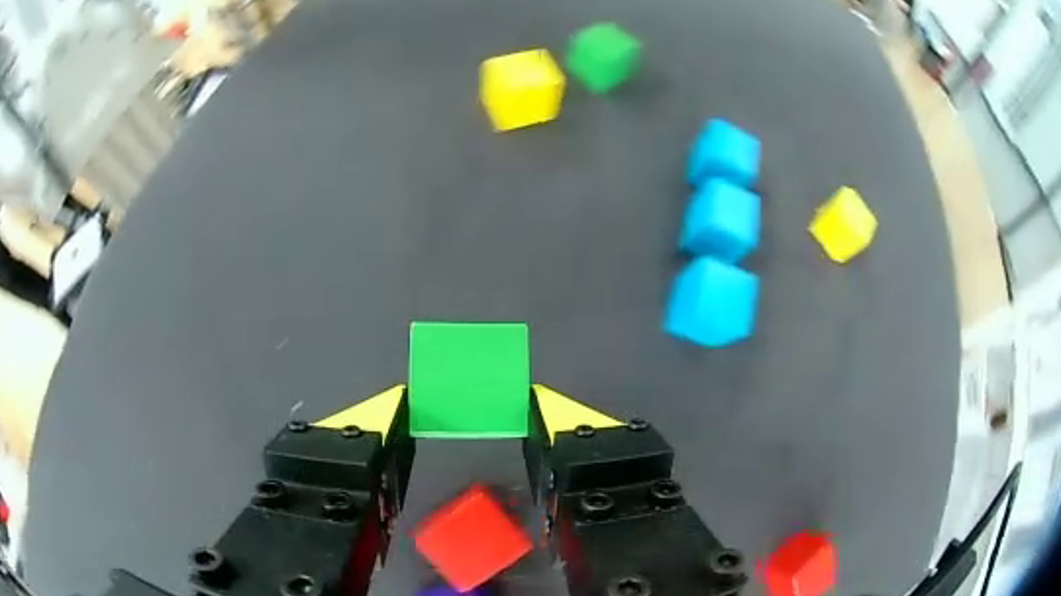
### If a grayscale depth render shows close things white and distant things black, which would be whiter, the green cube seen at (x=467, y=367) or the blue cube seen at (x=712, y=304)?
the green cube

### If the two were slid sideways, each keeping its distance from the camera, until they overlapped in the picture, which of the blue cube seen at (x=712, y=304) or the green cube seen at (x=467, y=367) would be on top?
the green cube

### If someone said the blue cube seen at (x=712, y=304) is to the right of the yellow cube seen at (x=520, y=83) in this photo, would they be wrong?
no

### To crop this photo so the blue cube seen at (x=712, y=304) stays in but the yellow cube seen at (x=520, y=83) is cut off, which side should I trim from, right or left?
left

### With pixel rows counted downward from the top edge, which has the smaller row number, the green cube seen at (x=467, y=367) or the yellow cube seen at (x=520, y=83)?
the yellow cube

